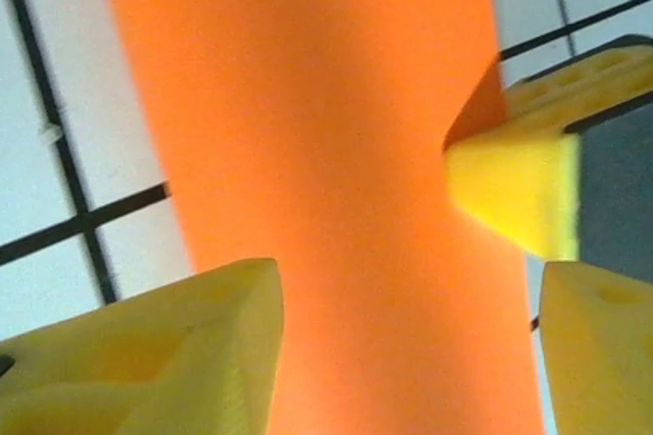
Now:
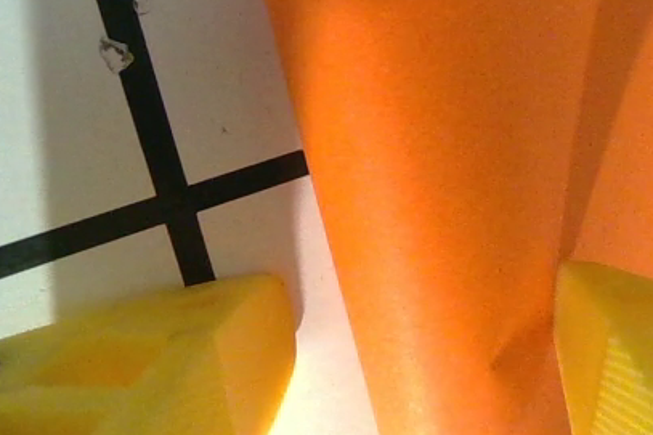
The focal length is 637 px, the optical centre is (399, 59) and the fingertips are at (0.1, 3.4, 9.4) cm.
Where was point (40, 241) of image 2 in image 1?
out of view
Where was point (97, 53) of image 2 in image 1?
[40, 133]
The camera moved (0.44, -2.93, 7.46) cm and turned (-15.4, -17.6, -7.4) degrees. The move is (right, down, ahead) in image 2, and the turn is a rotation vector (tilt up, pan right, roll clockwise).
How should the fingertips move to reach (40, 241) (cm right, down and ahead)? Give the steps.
Same point in image 1: out of view, so can't triangulate
Depth ≈ 7.6 cm
Right of the camera = (x - centre x) × depth / focal length = (40 - 399) × 7.6 / 637 = -4.3 cm
Down from the camera = (y - centre y) × depth / focal length = (241 - 59) × 7.6 / 637 = 2.2 cm
From the fingertips = (right, down, depth) - fingertips = (-4.3, 2.2, 7.6) - (0.1, 3.4, 9.4) = (-4.4, -1.2, -1.8) cm
Between the fingers? no
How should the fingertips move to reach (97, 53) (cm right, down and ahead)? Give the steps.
Same point in image 1: (40, 133)
Lens distortion: small
With the camera's turn undone = (40, 133) rotated by (15.4, 17.6, 7.4) degrees = (268, -69)
Disparity in x = 268 - 97 = 171 px
Pixels from centre = 268 - 399 = -131 px
Depth = (focal length × move right - pixels from centre × move ahead) / disparity = (637 × 0.44 - (-131) × 7.46) / 171 = (280.28 - (-977.26)) / 171 = 1257.54 / 171 = 7.4 cm
Right of the camera = (x - centre x) × depth / focal length = (97 - 399) × 7.4 / 637 = -3.5 cm
Down from the camera = (y - centre y) × depth / focal length = (53 - 59) × 7.4 / 637 = -0.1 cm
From the fingertips = (right, down, depth) - fingertips = (-3.5, -0.1, 7.4) - (0.1, 3.4, 9.4) = (-3.6, -3.5, -2.0) cm
Between the fingers? no
